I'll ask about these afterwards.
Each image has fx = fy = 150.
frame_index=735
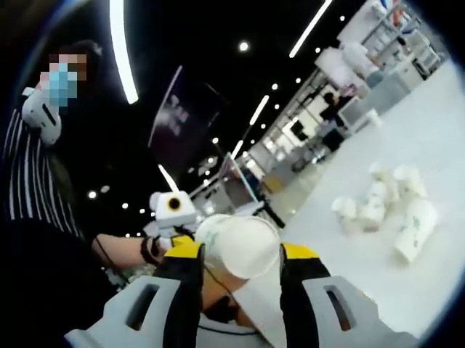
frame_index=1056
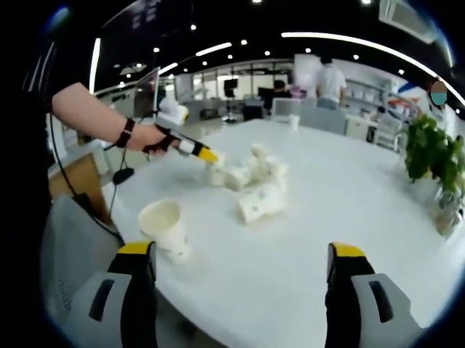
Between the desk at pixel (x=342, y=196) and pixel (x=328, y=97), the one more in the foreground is the desk at pixel (x=342, y=196).
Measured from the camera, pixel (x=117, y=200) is 13.7 inches away.
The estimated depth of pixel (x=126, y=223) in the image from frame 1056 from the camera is 11.0 inches.
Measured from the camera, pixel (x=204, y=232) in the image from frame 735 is 6.1 inches away.
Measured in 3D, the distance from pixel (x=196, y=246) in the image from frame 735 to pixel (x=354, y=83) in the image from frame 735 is 130.7 inches.
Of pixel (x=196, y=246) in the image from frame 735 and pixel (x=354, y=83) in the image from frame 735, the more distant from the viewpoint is pixel (x=354, y=83) in the image from frame 735.
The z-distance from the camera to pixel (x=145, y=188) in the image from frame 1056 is 15.9 inches.
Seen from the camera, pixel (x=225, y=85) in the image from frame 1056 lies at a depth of 164.9 inches.
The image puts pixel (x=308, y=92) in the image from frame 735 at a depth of 177.8 inches.
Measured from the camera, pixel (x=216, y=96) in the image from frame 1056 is 194.6 inches away.
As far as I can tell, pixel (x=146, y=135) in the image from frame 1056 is 11.7 inches from the camera.
